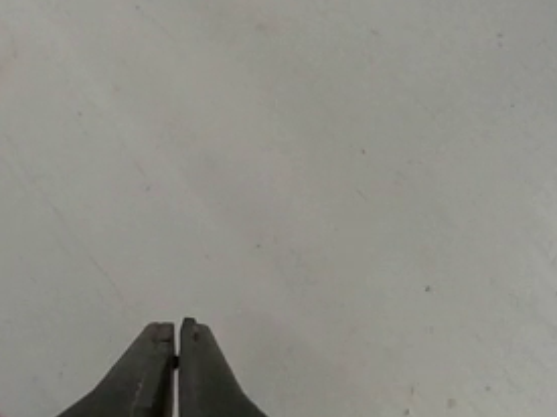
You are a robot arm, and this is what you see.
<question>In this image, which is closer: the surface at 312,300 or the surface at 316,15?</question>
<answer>The surface at 312,300</answer>
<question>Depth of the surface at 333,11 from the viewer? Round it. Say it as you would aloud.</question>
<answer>Twenty-five centimetres</answer>
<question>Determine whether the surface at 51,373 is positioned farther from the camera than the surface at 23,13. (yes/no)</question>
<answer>No</answer>
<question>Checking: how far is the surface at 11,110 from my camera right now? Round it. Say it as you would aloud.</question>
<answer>Twenty-five centimetres</answer>
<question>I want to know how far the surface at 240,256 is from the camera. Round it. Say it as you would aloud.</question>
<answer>Twenty-three centimetres</answer>
